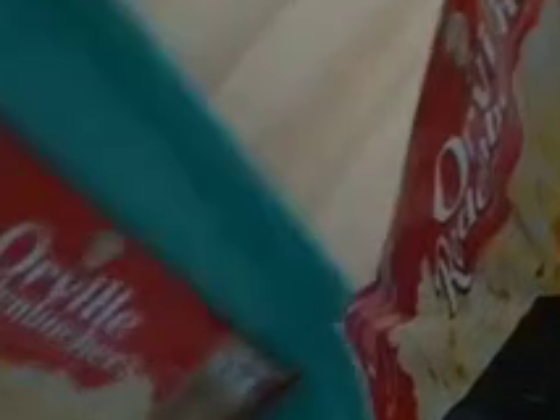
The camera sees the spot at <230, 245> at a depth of 31.2 centimeters.
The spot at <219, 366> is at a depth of 30.4 centimeters.
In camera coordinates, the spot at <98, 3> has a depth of 28.4 centimeters.
